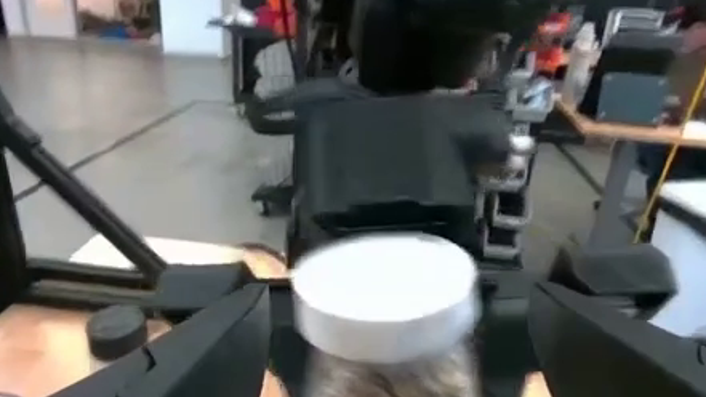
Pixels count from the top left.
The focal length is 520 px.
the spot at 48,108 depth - 13.7 ft.
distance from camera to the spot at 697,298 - 6.0 ft.
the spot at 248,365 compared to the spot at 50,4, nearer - The spot at 248,365.
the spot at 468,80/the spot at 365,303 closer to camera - The spot at 365,303.
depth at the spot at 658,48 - 6.2 ft.
